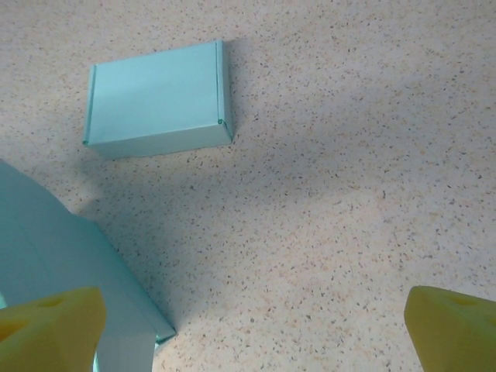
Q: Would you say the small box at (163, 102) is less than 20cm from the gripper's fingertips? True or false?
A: false
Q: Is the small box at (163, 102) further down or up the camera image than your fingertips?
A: up
